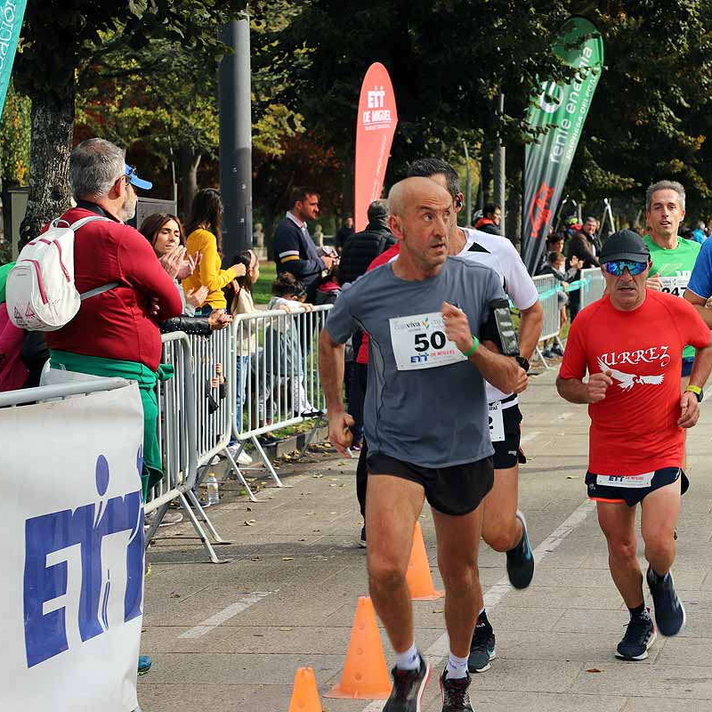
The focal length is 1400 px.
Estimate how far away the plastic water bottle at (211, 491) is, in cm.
1021.9
